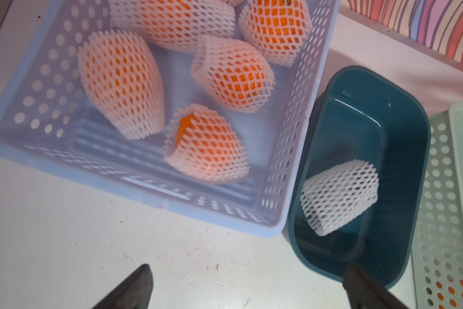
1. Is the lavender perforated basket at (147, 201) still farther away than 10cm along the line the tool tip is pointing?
No.
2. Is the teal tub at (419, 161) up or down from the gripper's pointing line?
Down.
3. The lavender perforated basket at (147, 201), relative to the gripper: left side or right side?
Left.
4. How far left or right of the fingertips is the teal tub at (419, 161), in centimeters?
Right 23.1cm.
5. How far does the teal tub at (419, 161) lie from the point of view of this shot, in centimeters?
26.9cm.
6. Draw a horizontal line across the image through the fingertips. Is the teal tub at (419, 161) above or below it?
Above.
